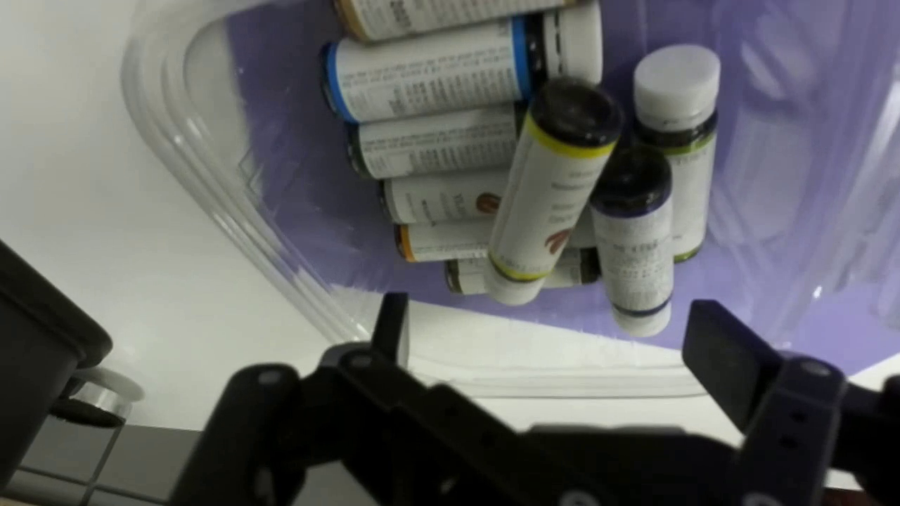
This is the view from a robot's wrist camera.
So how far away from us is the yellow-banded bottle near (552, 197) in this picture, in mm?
approximately 138 mm

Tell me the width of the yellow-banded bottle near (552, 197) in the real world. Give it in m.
approximately 0.023 m

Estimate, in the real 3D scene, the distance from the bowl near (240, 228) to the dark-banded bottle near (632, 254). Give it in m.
approximately 0.183 m

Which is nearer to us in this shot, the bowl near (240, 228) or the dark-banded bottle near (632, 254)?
the dark-banded bottle

